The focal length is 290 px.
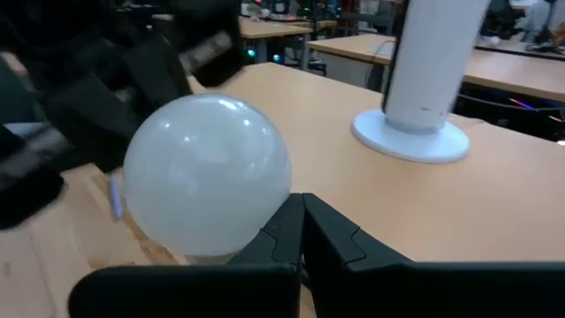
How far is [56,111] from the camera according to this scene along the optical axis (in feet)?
0.452

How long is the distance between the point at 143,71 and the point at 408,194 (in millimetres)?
526

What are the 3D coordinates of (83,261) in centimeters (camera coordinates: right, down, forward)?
(-27.0, 14.2, 39.5)

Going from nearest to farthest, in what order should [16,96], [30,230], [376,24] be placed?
1. [30,230]
2. [16,96]
3. [376,24]

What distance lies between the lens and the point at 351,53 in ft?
5.140

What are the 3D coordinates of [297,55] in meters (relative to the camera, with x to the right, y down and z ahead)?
(0.190, -1.171, 3.315)

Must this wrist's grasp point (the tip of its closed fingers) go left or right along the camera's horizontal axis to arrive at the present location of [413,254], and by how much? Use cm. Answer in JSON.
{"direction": "right", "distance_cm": 18.7}

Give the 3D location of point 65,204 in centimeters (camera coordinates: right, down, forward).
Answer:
(-36.6, 7.9, 49.2)

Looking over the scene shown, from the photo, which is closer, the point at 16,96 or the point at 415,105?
the point at 415,105

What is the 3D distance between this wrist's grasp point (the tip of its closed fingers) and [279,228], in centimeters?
3.4

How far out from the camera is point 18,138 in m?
0.151

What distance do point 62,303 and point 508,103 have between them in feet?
5.875

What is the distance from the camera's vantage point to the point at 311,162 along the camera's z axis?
648mm

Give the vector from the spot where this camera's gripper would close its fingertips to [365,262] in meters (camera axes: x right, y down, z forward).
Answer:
(0.007, 0.003, -0.049)

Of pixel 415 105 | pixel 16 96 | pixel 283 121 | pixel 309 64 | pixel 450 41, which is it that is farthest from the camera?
pixel 309 64

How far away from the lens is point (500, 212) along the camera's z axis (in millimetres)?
520

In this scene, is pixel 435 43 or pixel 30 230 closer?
pixel 30 230

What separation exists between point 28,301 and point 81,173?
11.05 inches

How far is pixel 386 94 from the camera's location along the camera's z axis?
2.398 ft

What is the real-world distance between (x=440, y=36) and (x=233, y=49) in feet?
1.771

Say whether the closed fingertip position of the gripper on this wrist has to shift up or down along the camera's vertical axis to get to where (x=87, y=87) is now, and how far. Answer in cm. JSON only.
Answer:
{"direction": "up", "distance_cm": 5.3}

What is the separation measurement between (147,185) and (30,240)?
18.26 inches

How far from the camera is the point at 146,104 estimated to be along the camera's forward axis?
0.542 feet

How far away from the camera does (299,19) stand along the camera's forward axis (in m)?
3.108

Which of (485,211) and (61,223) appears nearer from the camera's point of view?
(61,223)

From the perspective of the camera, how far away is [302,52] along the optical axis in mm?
3216

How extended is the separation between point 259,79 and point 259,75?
5.0 cm
